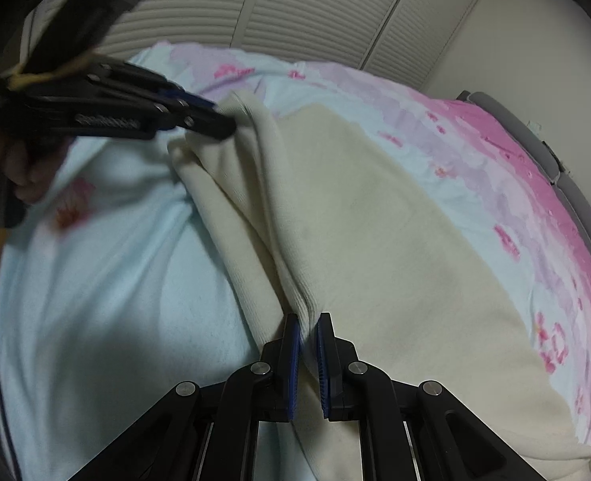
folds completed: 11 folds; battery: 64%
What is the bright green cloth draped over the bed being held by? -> The cloth is beige, not green; a black gripper holds it.
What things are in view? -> There are black grippers, a piece of plain fabric, a floral bedspread, part of a hand, slatted panels and a pale wall.
How far into the scene is the spot at (372,199), counting from the camera in mm? A rough figure will do. -> Looks like 206 millimeters.
How far from the camera would you say the spot at (420,363) is in mm? A rough figure will do. -> About 131 millimeters.
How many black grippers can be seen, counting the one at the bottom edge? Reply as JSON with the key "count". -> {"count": 2}
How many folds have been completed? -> 11 folds have been completed.
How far into the scene is the spot at (363,227), counting from the camera in mm? A rough figure will do. -> Depth: 186 millimeters.
